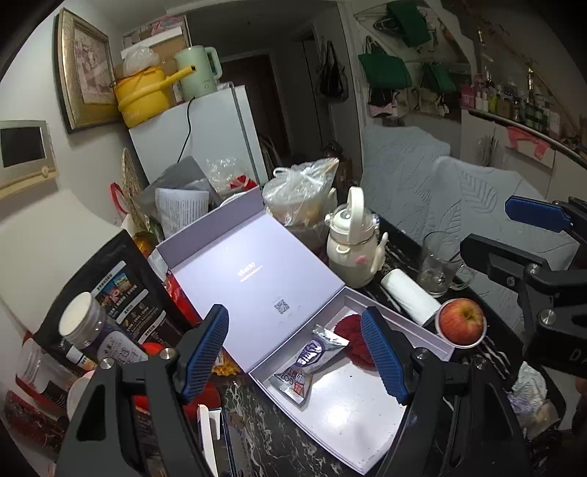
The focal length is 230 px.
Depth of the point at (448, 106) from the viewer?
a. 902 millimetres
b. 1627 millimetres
b.
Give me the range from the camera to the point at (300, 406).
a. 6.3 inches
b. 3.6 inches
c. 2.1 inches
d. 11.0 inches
d.
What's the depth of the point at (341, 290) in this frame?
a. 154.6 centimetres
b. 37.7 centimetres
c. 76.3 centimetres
b.
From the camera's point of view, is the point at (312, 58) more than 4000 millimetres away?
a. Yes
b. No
b.
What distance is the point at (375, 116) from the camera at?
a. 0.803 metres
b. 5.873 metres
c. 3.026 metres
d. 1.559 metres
d.
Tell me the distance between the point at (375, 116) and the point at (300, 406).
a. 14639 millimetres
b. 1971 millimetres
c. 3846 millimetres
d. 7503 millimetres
b.
